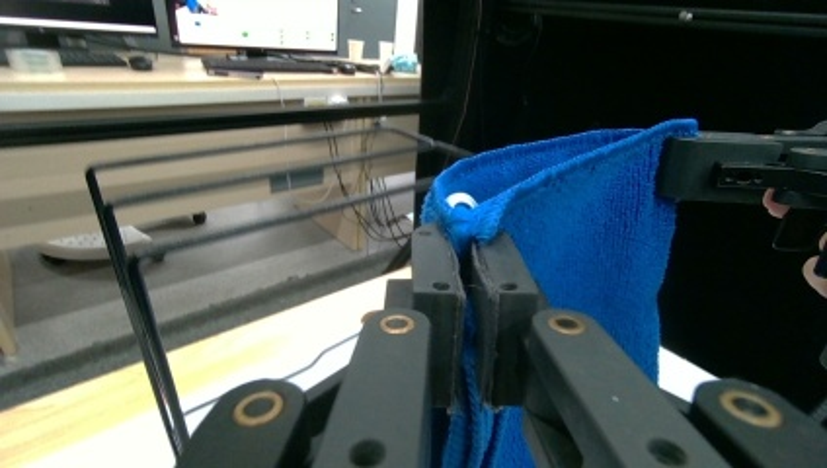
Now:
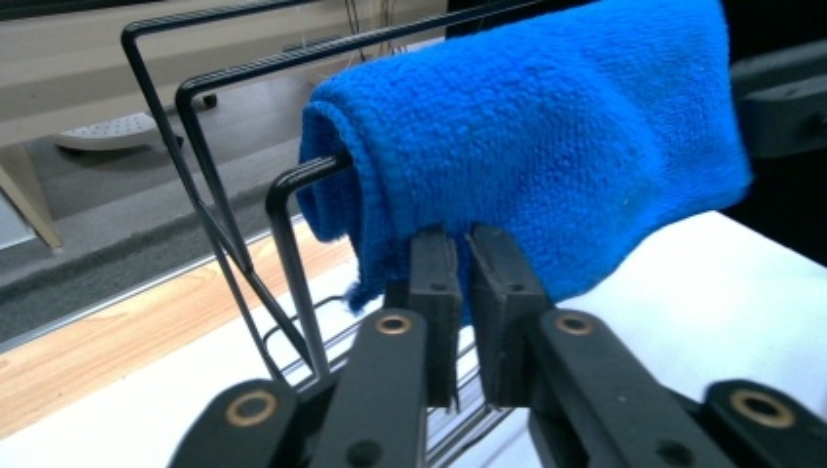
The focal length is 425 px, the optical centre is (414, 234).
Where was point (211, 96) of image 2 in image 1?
[201, 214]
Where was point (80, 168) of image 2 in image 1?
[58, 276]
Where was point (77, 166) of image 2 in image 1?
[55, 274]
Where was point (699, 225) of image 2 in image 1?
hidden
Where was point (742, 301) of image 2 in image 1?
hidden
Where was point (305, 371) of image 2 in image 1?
hidden
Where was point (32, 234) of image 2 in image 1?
out of view
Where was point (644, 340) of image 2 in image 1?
hidden
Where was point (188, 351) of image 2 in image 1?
[104, 439]
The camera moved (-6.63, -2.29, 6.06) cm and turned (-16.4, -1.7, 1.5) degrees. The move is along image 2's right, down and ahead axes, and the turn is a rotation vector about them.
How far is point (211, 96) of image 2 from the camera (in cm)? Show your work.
Match in image 1: (201, 214)
Lens distortion: small
With the camera's turn undone = (201, 214) rotated by (16.4, 1.7, -1.5) degrees = (203, 94)
Parallax in x = 203 - 211 = -8 px, too small to triangulate
Depth by eye: about 184.7 cm
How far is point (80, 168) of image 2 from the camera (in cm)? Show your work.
Match in image 1: (58, 276)
Lens distortion: small
With the camera's turn undone = (58, 276) rotated by (16.4, 1.7, -1.5) degrees = (75, 163)
Parallax in x = 75 - 80 = -5 px, too small to triangulate
Depth by eye: about 150.5 cm
